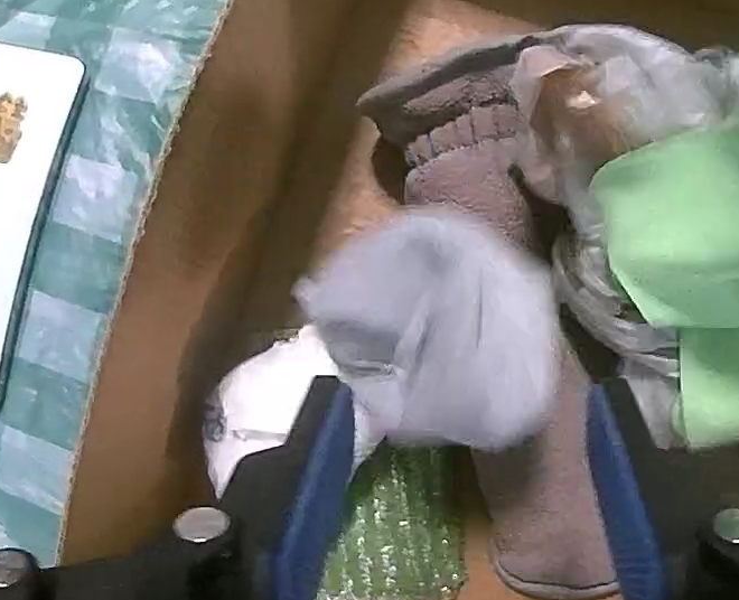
**Question:** From the camera, how far is the surface at (483, 335) (centimetres)? Reply in plain English.
**Answer:** The depth is 18.0 centimeters.

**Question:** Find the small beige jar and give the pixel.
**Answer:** I'd need a view that shows the small beige jar, and this one doesn't.

**Question:** Quick one: how much further out is the surface at (95, 140) than the surface at (664, 365) (centimetres)? Reply in plain English.
**Answer:** 8.2 centimeters, approximately.

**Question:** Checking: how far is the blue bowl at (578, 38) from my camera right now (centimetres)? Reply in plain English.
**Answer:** There isn't a blue bowl in this view.

**Question:** What depth does the camera see the cardboard box at (290, 87) at (centimetres)? Reply in plain English.
**Answer:** Maybe 23.2 centimeters.

